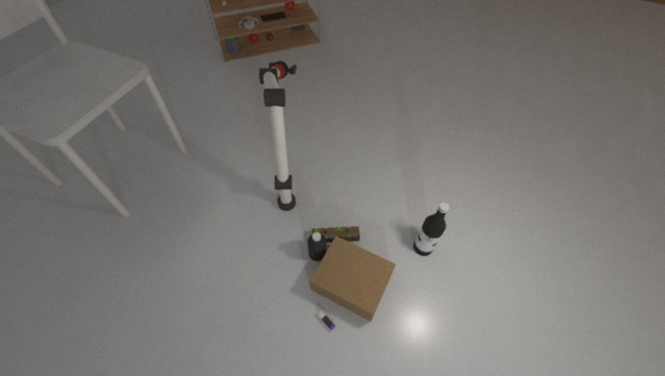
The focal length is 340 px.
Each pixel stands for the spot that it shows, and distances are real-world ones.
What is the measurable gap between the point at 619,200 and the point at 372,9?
1.90 meters

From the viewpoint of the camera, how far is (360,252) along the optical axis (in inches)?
48.30

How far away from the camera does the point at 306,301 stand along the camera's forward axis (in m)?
1.21

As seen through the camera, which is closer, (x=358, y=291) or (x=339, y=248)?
(x=358, y=291)

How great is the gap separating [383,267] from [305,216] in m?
0.40

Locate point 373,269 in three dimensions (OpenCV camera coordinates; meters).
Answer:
(0.145, 0.286, 1.191)

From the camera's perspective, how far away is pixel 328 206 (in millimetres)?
1442

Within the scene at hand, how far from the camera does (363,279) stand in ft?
3.83

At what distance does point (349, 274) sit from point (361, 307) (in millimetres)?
119

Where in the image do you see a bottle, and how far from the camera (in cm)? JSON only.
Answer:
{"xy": [317, 247], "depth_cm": 121.2}

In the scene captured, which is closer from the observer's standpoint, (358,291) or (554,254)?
(358,291)

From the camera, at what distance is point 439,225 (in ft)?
3.76

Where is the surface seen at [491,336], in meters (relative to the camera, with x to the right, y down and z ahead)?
(0.539, 0.505, 1.149)

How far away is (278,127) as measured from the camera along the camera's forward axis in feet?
3.77

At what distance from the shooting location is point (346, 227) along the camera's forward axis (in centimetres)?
133.6

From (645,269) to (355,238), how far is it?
3.675ft

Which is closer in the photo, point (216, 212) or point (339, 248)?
point (339, 248)

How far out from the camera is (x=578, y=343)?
1.14 meters

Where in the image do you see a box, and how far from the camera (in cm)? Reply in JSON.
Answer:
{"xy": [340, 233], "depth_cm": 132.1}
